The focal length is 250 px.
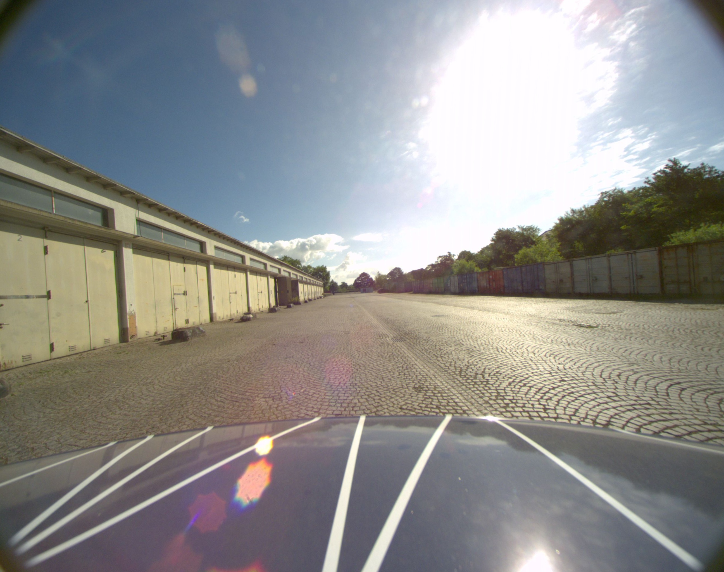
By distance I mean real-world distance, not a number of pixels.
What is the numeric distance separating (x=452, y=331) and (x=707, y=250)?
12581 mm

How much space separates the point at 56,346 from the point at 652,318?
18801 mm

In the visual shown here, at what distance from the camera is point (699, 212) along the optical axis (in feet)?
80.3

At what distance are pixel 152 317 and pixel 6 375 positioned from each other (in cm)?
469

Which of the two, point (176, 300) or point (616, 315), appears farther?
point (176, 300)

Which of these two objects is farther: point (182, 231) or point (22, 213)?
point (182, 231)

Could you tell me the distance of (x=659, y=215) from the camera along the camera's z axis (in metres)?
25.7

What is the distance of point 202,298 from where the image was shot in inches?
567

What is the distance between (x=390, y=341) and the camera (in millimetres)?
8781

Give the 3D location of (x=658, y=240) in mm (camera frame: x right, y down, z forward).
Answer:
(30263, -4893, 26043)

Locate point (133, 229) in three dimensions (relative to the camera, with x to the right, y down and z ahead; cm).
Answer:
(-884, -227, 977)

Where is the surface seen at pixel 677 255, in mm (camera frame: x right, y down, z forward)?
(15248, -1622, 12358)

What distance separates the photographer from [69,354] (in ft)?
24.3

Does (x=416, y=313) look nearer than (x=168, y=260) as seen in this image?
No

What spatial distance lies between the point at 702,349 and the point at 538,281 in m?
17.1

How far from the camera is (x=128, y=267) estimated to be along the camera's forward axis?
371 inches

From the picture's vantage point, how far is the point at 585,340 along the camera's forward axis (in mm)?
6796

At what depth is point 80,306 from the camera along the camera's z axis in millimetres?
7761

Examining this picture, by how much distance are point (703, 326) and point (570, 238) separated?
40.3 meters

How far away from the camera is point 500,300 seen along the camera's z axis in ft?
66.5

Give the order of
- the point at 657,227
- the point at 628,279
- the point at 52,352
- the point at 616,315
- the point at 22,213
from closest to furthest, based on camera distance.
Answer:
the point at 22,213
the point at 52,352
the point at 616,315
the point at 628,279
the point at 657,227

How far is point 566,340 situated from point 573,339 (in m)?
0.40

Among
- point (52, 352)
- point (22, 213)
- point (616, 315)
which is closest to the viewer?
point (22, 213)
